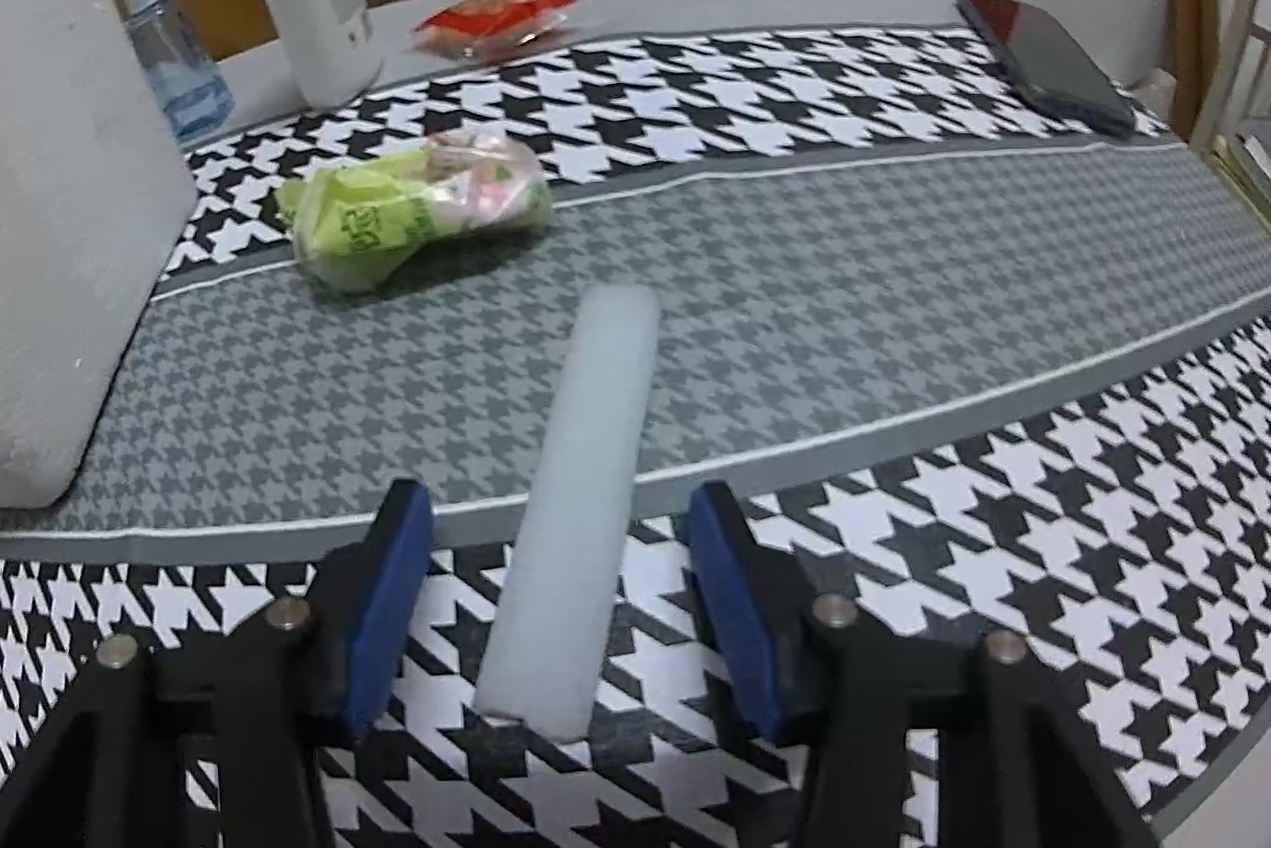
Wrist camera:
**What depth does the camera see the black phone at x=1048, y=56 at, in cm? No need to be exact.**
About 23 cm.

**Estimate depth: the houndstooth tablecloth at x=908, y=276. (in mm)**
About 163 mm.

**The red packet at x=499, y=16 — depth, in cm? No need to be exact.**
About 28 cm.

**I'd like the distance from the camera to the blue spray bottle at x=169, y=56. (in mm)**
About 274 mm.

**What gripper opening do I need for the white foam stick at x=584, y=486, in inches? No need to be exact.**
About 1 in.

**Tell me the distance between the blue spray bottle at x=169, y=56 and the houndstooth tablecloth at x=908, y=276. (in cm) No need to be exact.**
About 38 cm.

